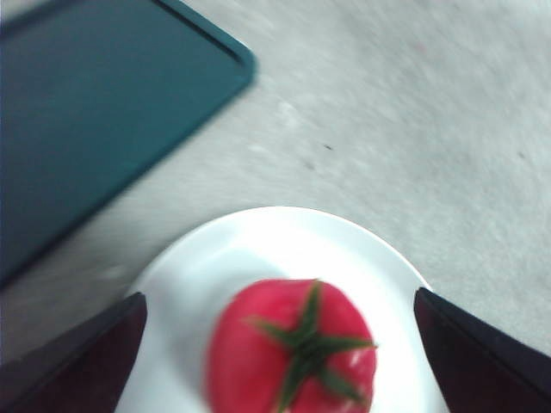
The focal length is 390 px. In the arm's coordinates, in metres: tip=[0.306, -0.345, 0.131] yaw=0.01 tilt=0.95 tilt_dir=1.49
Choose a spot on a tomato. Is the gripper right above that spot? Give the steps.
Tomato: at (294, 353)
Going straight down, the gripper lands at: (272, 335)
Gap right in the picture ≈ 0.008 m
Gap up in the picture ≈ -0.006 m
Picture right, in the arm's axes = (cos(yaw), sin(yaw)) = (cos(0.01), sin(0.01)) = (1.000, 0.010)
Picture up, in the arm's axes = (-sin(yaw), cos(yaw)) = (-0.010, 1.000)
Move = gap right · picture right + gap up · picture up = 0.008 · (1.000, 0.010) + (-0.006) · (-0.010, 1.000) = (0.008, -0.006) m
New position = tip + move = (0.306, -0.345) + (0.008, -0.006) = (0.314, -0.351) m
Distance to move = √(0.008² + (-0.006)²) = 0.010 m
Lined up (within 0.02 m)? 0.010 < 0.02, so yes
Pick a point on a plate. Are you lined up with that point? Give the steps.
Plate: at (198, 266)
Going straight down, the gripper lands at: (272, 335)
Gap right in the picture ≈ -0.038 m
Gap up in the picture ≈ 0.053 m
Picture right, in the arm's axes = (cos(yaw), sin(yaw)) = (cos(0.01), sin(0.01)) = (1.000, 0.010)
Picture up, in the arm's axes = (-sin(yaw), cos(yaw)) = (-0.010, 1.000)
Move = gap right · picture right + gap up · picture up = -0.038 · (1.000, 0.010) + 0.053 · (-0.010, 1.000) = (-0.039, 0.053) m
New position = tip + move = (0.306, -0.345) + (-0.039, 0.053) = (0.267, -0.292) m
Distance to move = √((-0.039)² + 0.053²) = 0.066 m
Lined up (within 0.02 m)? 0.066 ≥ 0.02, so no
